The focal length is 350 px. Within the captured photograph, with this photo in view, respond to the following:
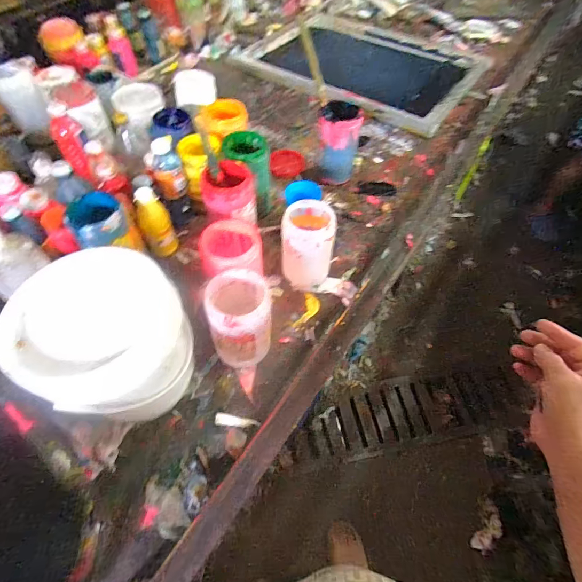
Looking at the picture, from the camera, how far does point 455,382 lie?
1.591m

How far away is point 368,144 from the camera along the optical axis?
99.8 centimetres

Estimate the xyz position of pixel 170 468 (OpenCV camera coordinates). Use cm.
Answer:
(-17.8, 26.3, 52.3)

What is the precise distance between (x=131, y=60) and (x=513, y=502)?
205.6cm

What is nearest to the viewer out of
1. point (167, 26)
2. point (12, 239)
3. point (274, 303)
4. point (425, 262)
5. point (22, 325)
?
point (22, 325)

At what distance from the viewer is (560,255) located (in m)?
2.047

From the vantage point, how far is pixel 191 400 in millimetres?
574

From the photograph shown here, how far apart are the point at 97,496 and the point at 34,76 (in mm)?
988

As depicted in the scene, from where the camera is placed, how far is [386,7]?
5.033 ft

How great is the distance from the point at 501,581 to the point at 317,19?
2.253 meters

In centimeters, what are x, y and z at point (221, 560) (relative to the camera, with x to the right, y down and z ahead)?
(-23.7, 92.4, 120.9)

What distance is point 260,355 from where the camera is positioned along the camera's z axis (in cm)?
58.5

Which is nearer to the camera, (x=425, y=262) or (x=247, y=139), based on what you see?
(x=247, y=139)

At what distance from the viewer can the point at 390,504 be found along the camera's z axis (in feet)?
4.497

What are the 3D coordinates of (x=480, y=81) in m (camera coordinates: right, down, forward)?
(0.609, -0.671, 1.133)

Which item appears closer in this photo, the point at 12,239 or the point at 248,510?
the point at 12,239

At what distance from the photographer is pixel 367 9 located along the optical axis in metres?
1.528

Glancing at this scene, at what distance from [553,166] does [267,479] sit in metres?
2.274

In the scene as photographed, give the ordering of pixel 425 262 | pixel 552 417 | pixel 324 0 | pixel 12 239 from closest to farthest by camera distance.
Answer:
pixel 552 417 → pixel 12 239 → pixel 324 0 → pixel 425 262

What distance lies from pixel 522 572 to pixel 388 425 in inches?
24.13

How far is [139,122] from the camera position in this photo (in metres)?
0.840

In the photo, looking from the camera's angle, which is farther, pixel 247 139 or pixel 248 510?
pixel 248 510

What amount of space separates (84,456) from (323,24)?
5.729 ft
